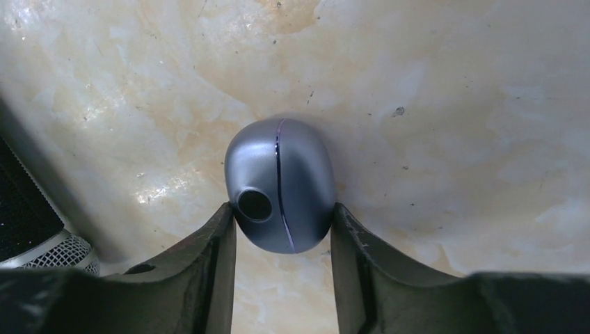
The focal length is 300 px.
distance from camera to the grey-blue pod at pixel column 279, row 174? I'd estimate 119 mm.
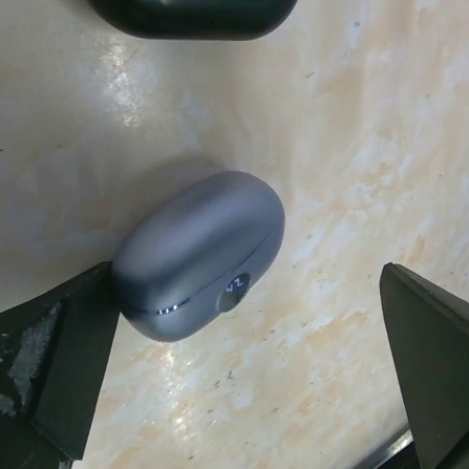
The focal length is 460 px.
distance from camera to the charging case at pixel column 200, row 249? I'd estimate 129 mm.
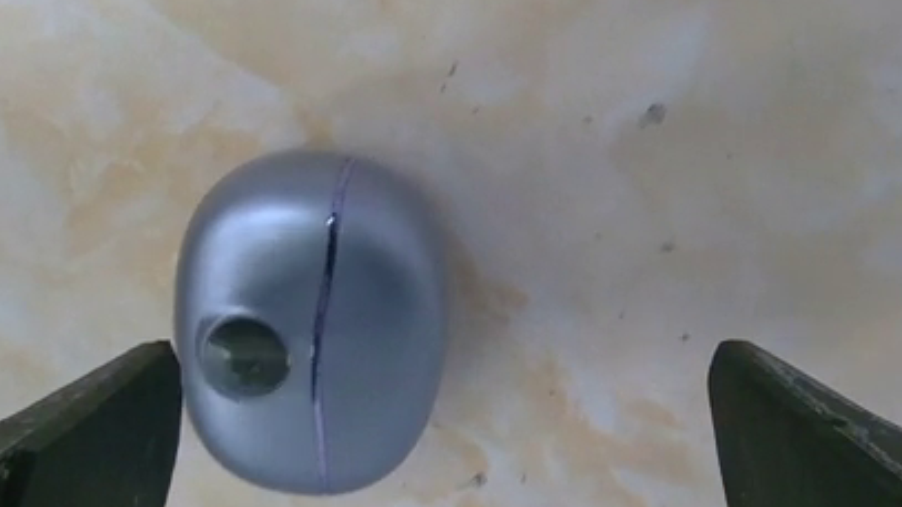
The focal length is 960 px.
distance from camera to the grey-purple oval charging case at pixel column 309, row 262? I'd estimate 157 mm.
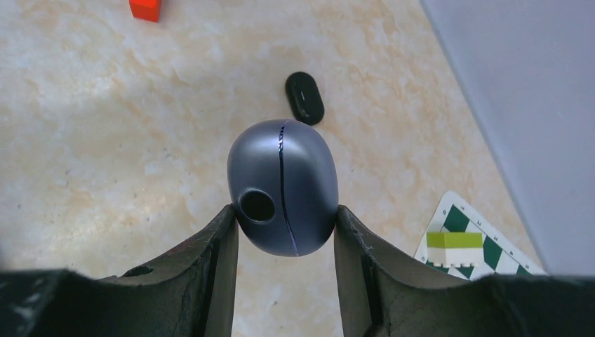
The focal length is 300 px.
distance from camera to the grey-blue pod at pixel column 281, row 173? I'd estimate 118 mm.
